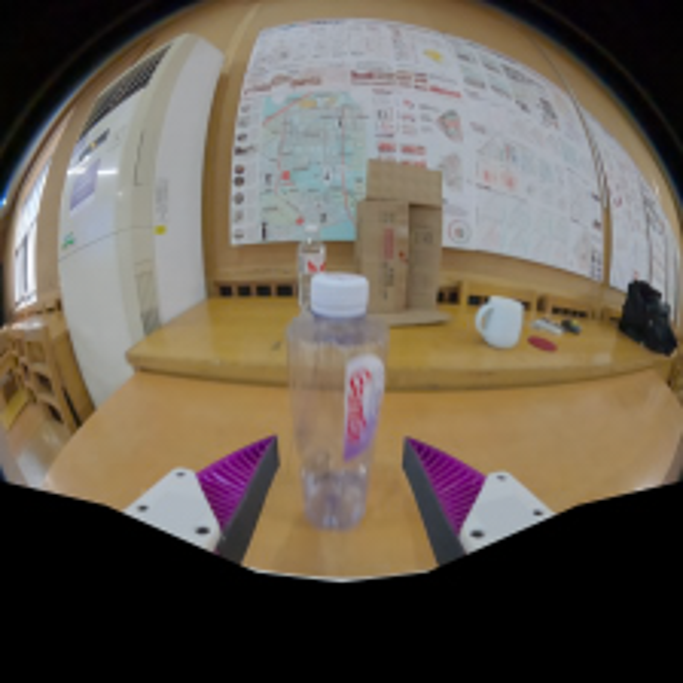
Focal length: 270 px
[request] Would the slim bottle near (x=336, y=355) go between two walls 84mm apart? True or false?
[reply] true
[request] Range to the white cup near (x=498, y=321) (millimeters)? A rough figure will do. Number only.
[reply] 488
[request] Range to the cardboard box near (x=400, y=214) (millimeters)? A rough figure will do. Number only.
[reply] 593
